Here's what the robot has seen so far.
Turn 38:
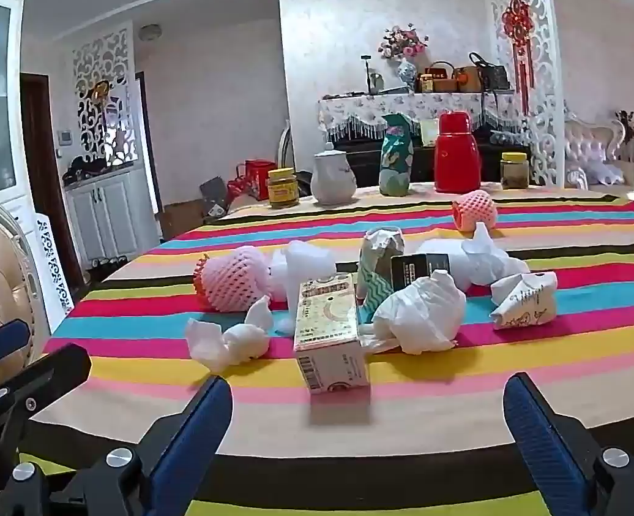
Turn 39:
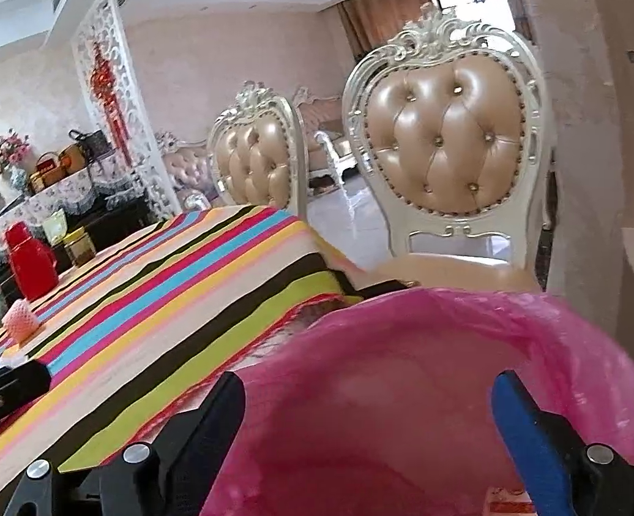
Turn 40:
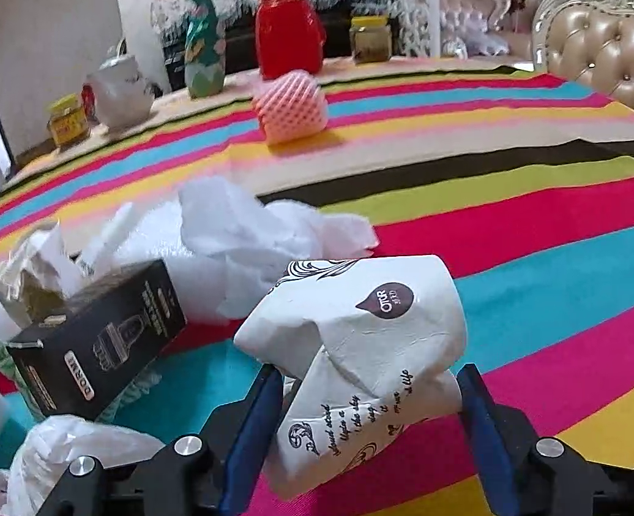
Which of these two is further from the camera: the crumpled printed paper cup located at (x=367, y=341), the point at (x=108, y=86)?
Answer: The point at (x=108, y=86)
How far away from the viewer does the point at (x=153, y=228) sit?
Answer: 0.2 m
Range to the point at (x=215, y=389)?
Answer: 0.2 m
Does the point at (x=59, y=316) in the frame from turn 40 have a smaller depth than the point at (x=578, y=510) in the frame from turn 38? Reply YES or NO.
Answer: NO
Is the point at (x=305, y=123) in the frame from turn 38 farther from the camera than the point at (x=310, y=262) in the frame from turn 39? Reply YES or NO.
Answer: YES
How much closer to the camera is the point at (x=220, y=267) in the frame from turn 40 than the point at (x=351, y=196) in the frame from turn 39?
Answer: 3.7 m
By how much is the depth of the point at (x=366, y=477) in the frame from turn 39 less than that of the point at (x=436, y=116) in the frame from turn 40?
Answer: 0.2 m
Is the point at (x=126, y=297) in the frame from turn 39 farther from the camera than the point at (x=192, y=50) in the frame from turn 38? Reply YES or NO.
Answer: NO
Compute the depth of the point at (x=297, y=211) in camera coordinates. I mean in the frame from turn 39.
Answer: 1.4 m
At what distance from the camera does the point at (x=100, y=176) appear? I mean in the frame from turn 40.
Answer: 0.5 m
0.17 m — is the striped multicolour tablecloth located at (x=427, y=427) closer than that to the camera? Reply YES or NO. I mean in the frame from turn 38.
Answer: NO
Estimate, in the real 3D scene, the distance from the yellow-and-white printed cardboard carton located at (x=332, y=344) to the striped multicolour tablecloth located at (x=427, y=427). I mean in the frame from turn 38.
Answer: 0.1 m
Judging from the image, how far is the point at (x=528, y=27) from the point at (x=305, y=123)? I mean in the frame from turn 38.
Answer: 1.9 m
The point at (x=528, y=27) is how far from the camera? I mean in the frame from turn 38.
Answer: 2.1 m
